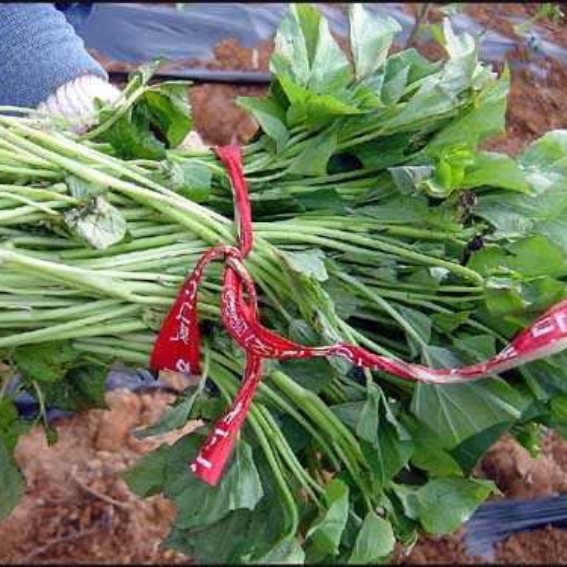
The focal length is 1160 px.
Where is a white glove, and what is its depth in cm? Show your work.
Location: (83, 106)
Opposite edges: (53, 92), (206, 145)
Size in the image = √((206 − 53)² + (145 − 92)²) = 162 px
True size ≈ 11.9 cm
Depth = focal length × true size ÷ size in the image = 1160 × 11.9 ÷ 162 = 85.2 cm
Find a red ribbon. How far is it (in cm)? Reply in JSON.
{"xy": [277, 347], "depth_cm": 64.6}
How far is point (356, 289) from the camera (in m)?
0.69
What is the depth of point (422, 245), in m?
0.70
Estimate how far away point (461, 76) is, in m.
0.69
